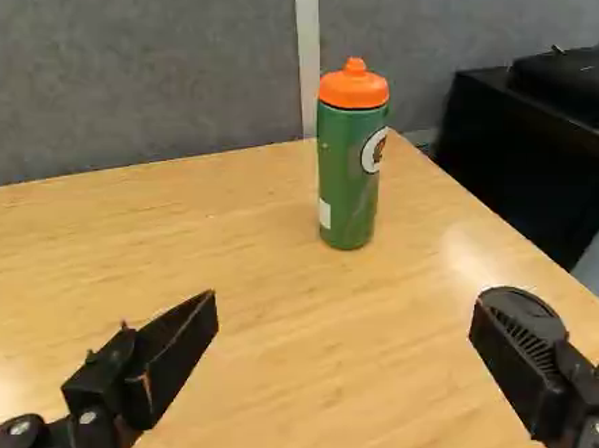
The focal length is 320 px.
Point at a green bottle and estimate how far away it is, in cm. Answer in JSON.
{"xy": [351, 171], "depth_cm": 34.4}
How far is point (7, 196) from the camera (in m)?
0.489
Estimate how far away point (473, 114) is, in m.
0.741
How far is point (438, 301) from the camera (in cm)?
36.1
